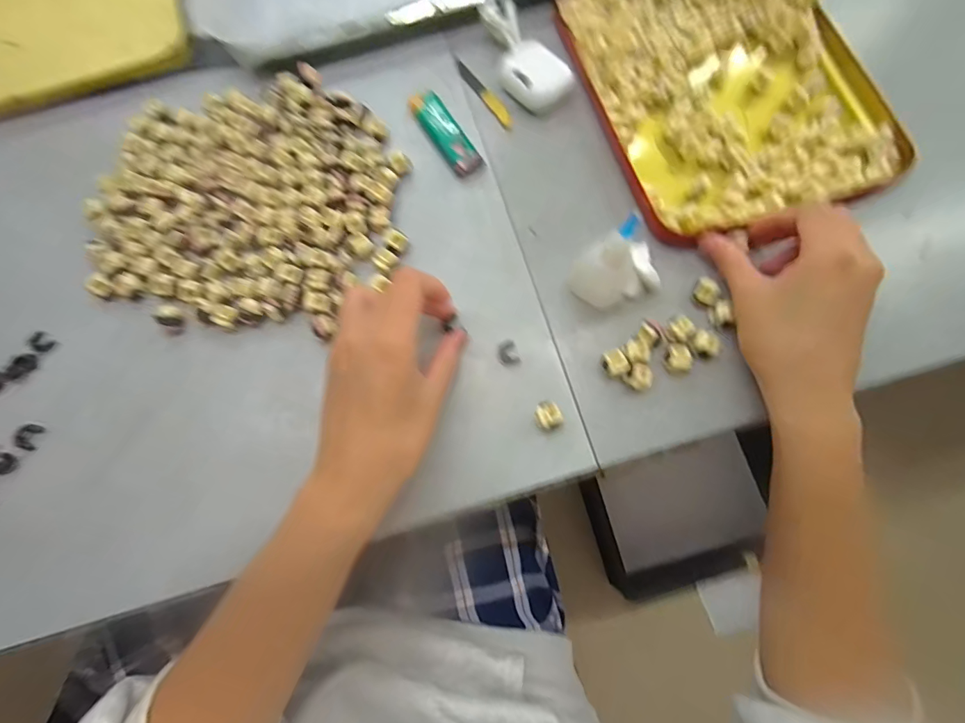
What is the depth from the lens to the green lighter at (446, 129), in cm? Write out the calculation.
Edges: (416, 94), (472, 173)
Physical span across the view ≈ 7.4 cm
Span in pixels = √((472 - 416)² + (173 - 94)²) = 97 px
Focal length ≈ 440 px
Depth = focal length × physical span / span in pixels = 440 × 7.4 / 97 = 33.6 cm
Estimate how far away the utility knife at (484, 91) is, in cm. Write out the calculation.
Edges: (455, 58), (512, 125)
Physical span across the view ≈ 7.1 cm
Span in pixels = √((512 - 455)² + (125 - 58)²) = 88 px
Depth = focal length × physical span / span in pixels = 440 × 7.1 / 88 = 35.5 cm
